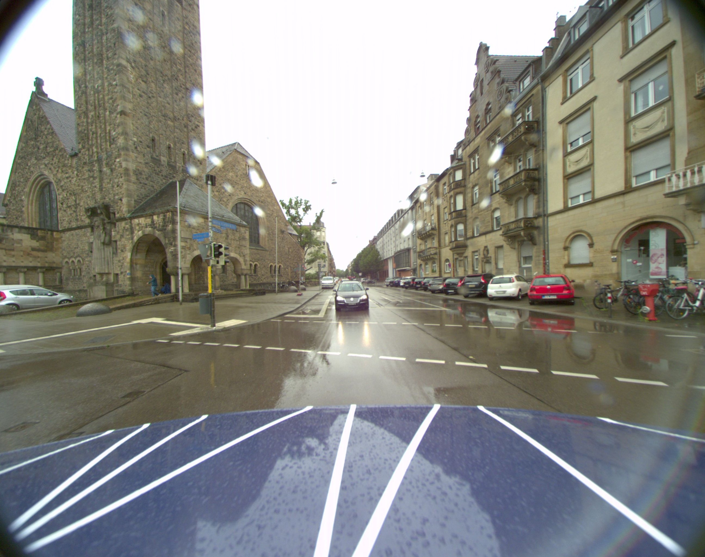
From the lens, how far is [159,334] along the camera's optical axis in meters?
8.84

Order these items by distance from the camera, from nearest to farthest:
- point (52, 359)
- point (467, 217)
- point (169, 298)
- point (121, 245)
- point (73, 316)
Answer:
point (52, 359)
point (73, 316)
point (169, 298)
point (121, 245)
point (467, 217)

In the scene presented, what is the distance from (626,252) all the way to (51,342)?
83.8ft

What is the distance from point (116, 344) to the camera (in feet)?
25.4

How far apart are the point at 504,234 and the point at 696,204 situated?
10.8m

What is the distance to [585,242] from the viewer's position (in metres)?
15.4

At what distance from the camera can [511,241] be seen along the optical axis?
21.0 metres

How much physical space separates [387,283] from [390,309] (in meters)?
31.3

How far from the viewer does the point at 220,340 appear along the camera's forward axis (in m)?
7.97

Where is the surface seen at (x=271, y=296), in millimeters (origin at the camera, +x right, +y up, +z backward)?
(-7796, -1393, -23513)

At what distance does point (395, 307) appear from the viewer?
13849 millimetres

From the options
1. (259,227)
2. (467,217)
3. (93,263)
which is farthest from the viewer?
(259,227)

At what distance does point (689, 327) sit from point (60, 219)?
135ft

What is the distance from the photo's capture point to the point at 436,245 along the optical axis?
1482 inches

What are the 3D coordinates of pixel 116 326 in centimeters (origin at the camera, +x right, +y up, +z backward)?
(-990, -188, -1032)

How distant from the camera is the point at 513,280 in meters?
14.2

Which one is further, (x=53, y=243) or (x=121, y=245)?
(x=53, y=243)

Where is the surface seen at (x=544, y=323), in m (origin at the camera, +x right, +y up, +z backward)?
(8.65, -1.90, -11.24)

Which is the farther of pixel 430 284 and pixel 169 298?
pixel 430 284

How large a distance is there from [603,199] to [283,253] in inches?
1439

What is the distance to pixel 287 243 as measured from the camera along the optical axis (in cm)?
4109

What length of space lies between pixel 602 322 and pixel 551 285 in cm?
334
